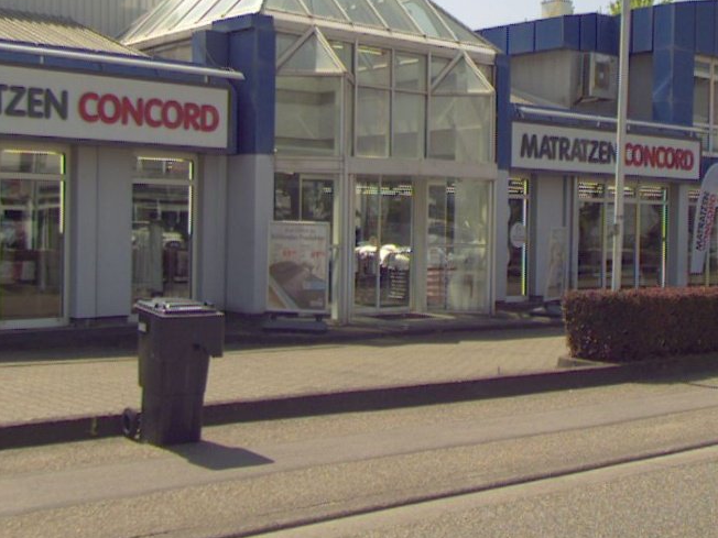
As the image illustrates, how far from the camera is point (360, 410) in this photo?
28.5 ft

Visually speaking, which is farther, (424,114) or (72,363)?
(424,114)

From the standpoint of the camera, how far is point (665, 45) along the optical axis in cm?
2455

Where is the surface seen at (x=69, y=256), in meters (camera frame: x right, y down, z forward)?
(-4.10, -0.16, 15.56)

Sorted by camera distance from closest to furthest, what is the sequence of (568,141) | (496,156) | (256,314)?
(256,314)
(496,156)
(568,141)

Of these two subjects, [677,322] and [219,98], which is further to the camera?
[219,98]

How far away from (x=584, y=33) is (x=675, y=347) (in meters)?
14.0

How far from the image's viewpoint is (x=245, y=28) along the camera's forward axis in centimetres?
1655

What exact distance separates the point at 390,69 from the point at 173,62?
7167mm

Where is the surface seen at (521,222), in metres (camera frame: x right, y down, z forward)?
(3.24, -0.88, 21.73)

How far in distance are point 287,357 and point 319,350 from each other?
1194mm

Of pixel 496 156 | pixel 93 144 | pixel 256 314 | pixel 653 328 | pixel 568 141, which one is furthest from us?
pixel 568 141

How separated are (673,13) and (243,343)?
14.5 m

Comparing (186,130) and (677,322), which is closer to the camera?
(677,322)

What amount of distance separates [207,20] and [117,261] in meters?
4.29

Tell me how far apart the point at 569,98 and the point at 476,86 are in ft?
22.1

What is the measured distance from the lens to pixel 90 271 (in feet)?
50.8

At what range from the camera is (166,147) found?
15.8 meters

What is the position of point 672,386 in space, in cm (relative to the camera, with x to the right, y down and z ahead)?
(309, 111, 1079)

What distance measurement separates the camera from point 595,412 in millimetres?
9237

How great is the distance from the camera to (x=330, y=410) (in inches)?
338

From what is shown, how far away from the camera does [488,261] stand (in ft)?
61.8

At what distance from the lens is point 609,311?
1145cm
